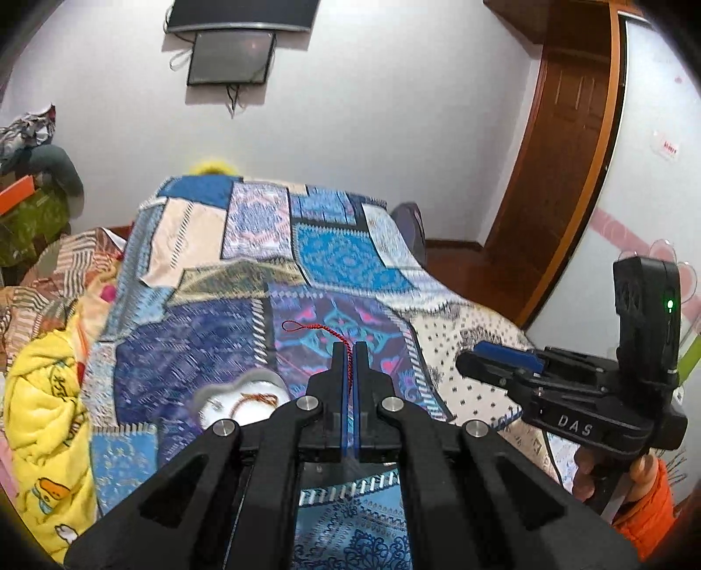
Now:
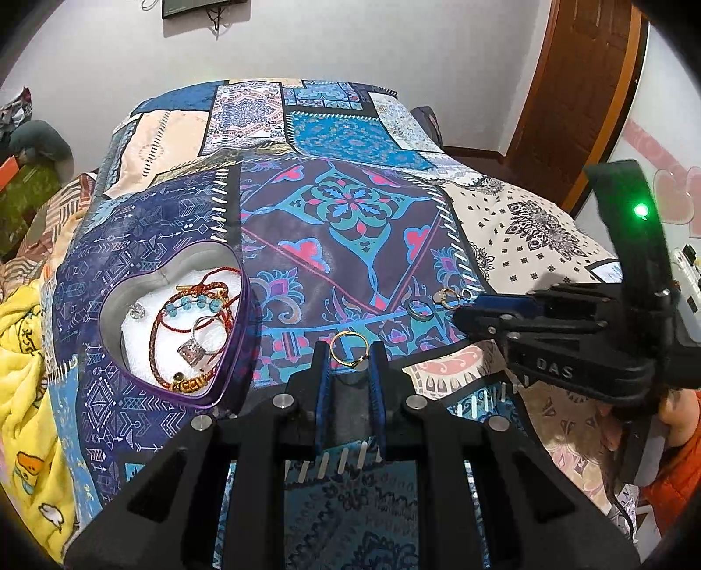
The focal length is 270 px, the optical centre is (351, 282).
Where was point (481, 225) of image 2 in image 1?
[436, 350]
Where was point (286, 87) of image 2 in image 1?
[292, 194]
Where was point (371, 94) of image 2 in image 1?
[364, 207]
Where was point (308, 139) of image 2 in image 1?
[310, 255]
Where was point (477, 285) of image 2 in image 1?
[428, 394]
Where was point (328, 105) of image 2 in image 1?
[328, 219]
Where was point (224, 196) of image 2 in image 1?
[262, 327]
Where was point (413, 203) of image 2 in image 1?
[389, 339]
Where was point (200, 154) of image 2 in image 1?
[221, 257]
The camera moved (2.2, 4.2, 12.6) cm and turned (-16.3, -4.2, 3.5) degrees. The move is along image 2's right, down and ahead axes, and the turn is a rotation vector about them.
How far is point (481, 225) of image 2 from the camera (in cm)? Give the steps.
Match in image 1: (436, 350)
Lens distortion: too large to triangulate
Depth by eye ~ 24.1 cm
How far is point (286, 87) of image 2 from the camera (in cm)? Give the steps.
Match in image 1: (292, 194)
Lens distortion: too large to triangulate
Depth by eye ~ 54.7 cm
